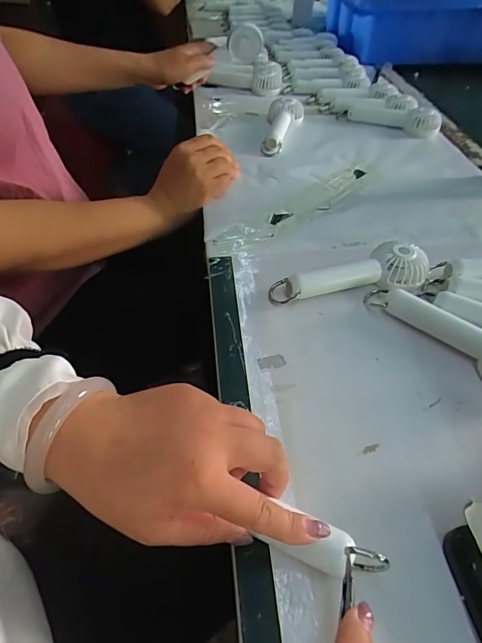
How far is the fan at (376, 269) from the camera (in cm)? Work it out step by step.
Edge pixels: (272, 285), (430, 268)
Physical size ~ 15.6 cm
Size in pixels = sqrt((430 - 272)**2 + (285 - 268)**2) = 159 px
Focal length ~ 410 px
Depth = focal length * physical size / size in pixels = 410 * 15.6 / 159 = 40.2 cm
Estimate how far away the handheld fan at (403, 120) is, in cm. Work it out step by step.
Edge pixels: (347, 119), (442, 121)
Physical size ~ 15.8 cm
Size in pixels = sqrt((442 - 347)**2 + (121 - 119)**2) = 95 px
Depth = focal length * physical size / size in pixels = 410 * 15.8 / 95 = 68.2 cm
